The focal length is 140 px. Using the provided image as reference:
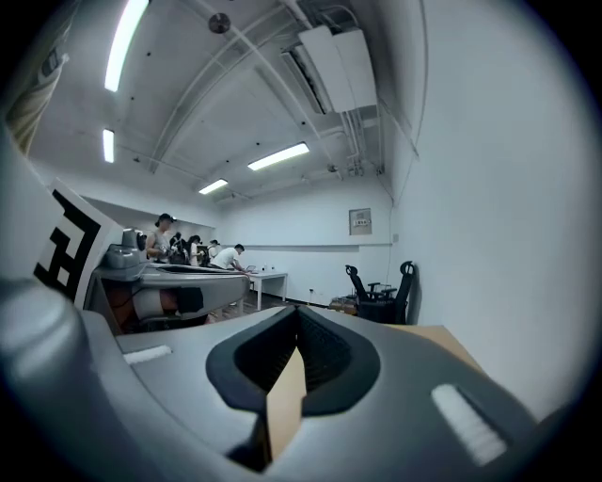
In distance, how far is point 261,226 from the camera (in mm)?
3856

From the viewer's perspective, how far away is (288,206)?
3.485 meters

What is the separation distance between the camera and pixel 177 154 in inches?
91.59

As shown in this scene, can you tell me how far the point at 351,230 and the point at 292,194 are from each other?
1.704m

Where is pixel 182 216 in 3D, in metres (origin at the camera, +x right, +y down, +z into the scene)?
(-3.619, -0.665, 3.711)

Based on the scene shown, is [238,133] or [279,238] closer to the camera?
[238,133]

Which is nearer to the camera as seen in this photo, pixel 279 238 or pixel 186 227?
pixel 279 238

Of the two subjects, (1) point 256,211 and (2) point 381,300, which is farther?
(1) point 256,211

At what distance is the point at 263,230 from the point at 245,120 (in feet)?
8.524

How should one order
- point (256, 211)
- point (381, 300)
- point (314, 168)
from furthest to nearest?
point (256, 211), point (314, 168), point (381, 300)

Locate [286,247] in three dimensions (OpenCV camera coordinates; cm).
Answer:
(-30.9, 23.9, 347.5)

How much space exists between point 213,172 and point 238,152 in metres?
1.156

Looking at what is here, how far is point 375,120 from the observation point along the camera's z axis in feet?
4.979

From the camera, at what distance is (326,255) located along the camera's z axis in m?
2.965

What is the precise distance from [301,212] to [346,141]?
175.3 centimetres

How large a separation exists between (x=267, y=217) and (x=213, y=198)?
249.7 centimetres

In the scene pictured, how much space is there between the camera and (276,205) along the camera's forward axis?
12.075ft

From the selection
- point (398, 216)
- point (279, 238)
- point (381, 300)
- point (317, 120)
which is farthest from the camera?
point (279, 238)

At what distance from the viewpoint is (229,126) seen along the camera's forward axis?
191.0 centimetres

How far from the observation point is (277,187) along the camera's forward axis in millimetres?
3596

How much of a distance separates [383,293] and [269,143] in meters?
3.046

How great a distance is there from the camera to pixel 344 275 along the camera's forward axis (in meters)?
2.733

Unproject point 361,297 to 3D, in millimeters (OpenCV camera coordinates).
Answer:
(870, 842, 1802)
